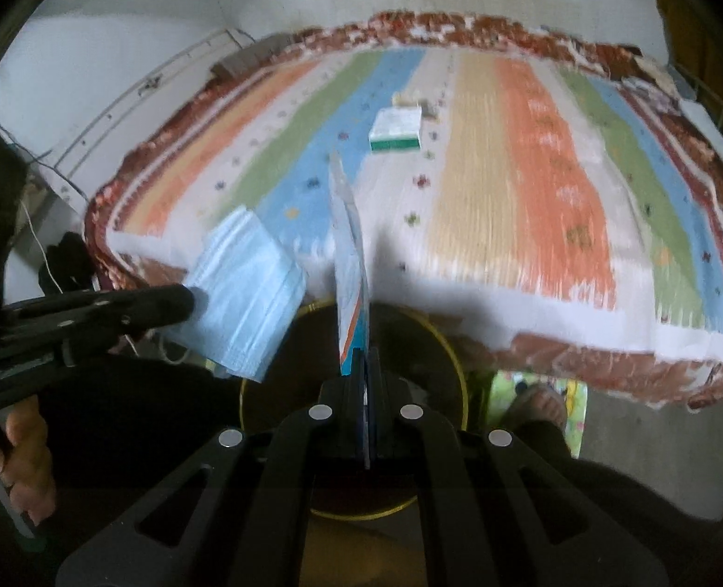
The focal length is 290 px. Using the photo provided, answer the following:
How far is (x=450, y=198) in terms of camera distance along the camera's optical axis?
29.2cm

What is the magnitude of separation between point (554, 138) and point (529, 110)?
0.330ft

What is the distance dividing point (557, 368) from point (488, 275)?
16.3 centimetres

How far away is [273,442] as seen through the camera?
65 mm

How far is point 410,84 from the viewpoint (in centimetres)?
48.0

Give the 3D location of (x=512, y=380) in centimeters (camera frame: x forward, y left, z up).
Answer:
(46.9, -28.4, -16.5)

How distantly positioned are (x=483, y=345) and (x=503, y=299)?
73 mm

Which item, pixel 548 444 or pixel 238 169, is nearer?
pixel 548 444

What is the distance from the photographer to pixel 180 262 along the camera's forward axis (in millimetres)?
402

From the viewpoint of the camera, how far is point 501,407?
0.452 meters

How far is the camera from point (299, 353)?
14.67 inches

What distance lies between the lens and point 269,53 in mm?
875

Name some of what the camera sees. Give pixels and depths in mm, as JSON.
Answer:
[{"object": "round bin", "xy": [451, 366], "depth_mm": 271}, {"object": "mask packet", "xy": [351, 273], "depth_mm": 135}]

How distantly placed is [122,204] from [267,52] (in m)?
0.936

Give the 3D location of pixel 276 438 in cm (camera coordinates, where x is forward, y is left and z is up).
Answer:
(6.7, 2.2, -3.9)

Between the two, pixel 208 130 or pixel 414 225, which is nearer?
pixel 414 225

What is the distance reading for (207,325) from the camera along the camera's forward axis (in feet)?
0.429

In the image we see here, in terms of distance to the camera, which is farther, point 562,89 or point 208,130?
point 208,130
